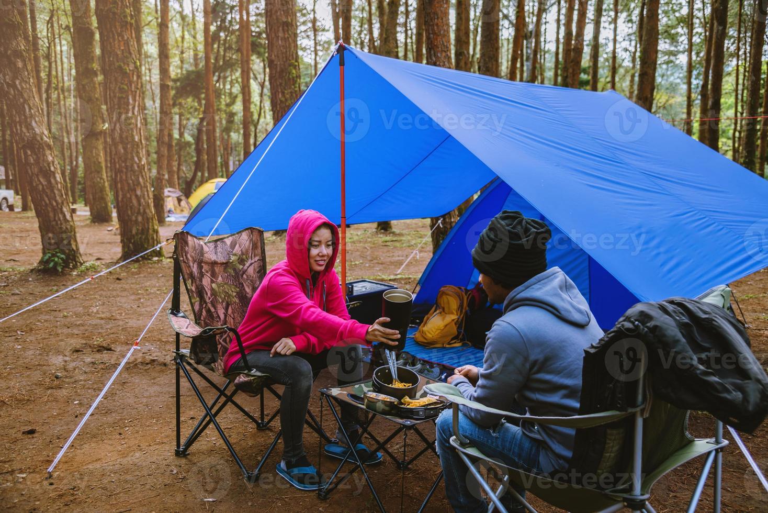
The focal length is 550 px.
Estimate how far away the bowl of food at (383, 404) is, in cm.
206.8
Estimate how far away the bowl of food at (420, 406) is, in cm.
209.8
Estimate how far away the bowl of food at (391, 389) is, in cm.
220.5
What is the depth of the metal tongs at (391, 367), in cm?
231.0
